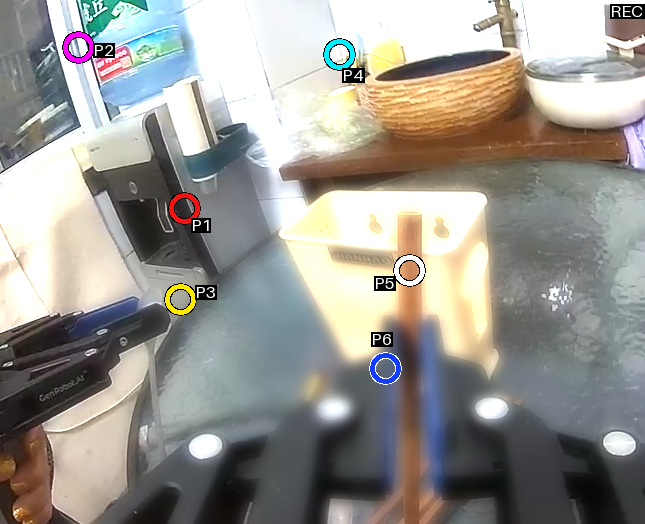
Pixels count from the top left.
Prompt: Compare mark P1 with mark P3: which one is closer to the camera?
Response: mark P1

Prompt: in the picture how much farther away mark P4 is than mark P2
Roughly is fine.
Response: 247 millimeters

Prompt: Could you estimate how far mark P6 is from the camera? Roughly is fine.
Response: 93 millimeters

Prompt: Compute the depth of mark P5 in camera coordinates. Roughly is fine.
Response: 116 millimeters

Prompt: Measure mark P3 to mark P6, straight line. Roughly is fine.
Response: 1194 millimeters

